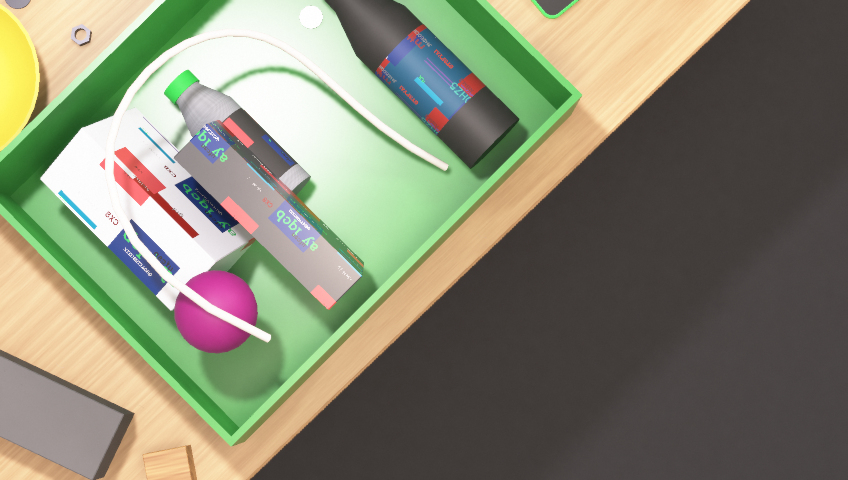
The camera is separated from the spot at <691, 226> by 229cm.
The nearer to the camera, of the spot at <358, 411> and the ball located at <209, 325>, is the ball located at <209, 325>.
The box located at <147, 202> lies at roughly 155cm from the camera.
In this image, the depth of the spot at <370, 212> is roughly 166cm.
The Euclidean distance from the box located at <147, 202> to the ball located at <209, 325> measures 12cm.
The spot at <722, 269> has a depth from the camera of 229cm.
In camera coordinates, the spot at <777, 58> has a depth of 231cm.
